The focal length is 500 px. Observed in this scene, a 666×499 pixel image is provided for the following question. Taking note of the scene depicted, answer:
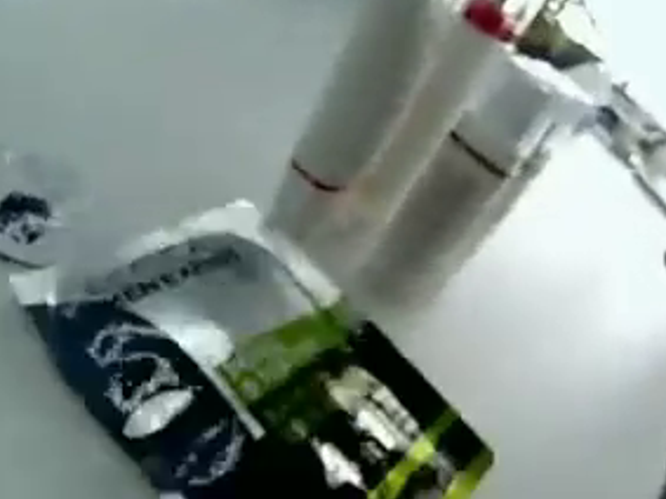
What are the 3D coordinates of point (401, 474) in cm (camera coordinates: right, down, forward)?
(2.6, 7.7, 16.1)

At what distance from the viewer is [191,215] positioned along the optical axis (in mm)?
206

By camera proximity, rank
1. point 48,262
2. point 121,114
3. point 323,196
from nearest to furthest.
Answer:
1. point 48,262
2. point 323,196
3. point 121,114

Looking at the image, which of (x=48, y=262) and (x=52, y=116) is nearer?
(x=48, y=262)

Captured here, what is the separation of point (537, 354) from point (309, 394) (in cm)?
15.2

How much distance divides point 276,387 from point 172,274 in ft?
0.183

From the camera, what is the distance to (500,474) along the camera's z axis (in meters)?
0.184

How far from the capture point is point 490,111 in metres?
0.174

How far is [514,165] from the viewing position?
17.9 cm

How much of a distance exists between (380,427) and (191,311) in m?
0.079

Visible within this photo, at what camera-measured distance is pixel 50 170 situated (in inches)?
7.54

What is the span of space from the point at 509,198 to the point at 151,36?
0.277m

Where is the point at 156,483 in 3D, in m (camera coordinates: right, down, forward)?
(-0.048, 0.065, 0.122)

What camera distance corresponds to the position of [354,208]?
237 millimetres

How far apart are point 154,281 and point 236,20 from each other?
35.1 cm

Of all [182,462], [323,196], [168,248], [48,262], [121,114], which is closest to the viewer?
[182,462]

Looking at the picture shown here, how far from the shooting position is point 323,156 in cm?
20.1

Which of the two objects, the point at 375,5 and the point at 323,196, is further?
the point at 323,196

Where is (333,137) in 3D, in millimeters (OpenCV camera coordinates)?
(1, -44, 196)

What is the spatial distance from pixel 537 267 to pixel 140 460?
29.2 centimetres

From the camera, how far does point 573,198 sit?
0.509 metres

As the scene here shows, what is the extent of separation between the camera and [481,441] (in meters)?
0.187

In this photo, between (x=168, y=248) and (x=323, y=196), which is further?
(x=323, y=196)
